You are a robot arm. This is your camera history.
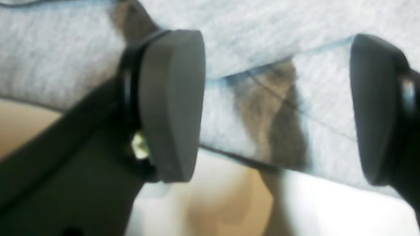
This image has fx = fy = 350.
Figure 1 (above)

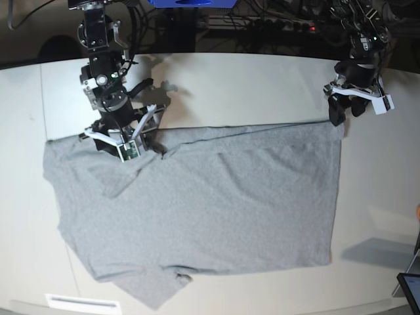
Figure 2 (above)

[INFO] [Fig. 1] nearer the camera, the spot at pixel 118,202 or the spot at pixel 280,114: the spot at pixel 118,202
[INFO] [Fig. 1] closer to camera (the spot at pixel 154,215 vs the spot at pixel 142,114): the spot at pixel 142,114
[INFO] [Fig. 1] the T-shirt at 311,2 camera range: 13 cm
